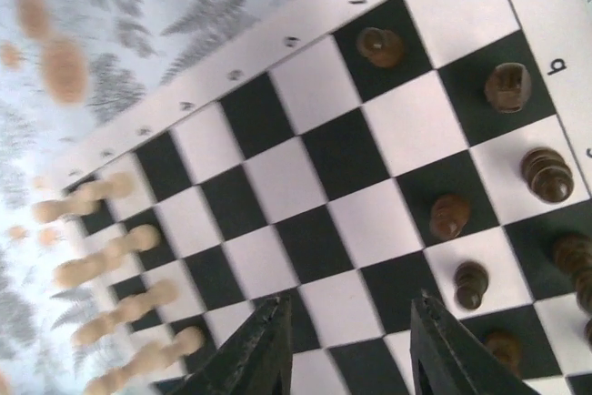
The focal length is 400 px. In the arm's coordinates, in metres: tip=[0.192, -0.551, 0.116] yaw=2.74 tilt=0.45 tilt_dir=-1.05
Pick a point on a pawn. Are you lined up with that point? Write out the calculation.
Pawn: pixel (471, 284)
Where the gripper would land: (425, 216)
Error right in the image ≈ 0.024 m
Error up in the image ≈ -0.023 m
Image right, in the arm's axes = (cos(yaw), sin(yaw)) = (cos(2.74), sin(2.74)) = (-0.920, 0.391)
Image up, in the arm's axes = (-sin(yaw), cos(yaw)) = (-0.391, -0.920)
Move = error right * image right + error up * image up = 0.024 * (-0.920, 0.391) + (-0.023) * (-0.391, -0.920) = (-0.013, 0.031) m
New position = tip + move = (0.192, -0.551) + (-0.013, 0.031) = (0.179, -0.520) m
Distance to move = sqrt((-0.013)^2 + 0.031^2) = 0.034 m
Lined up (within 0.02 m)? 0.034 >= 0.02, so no
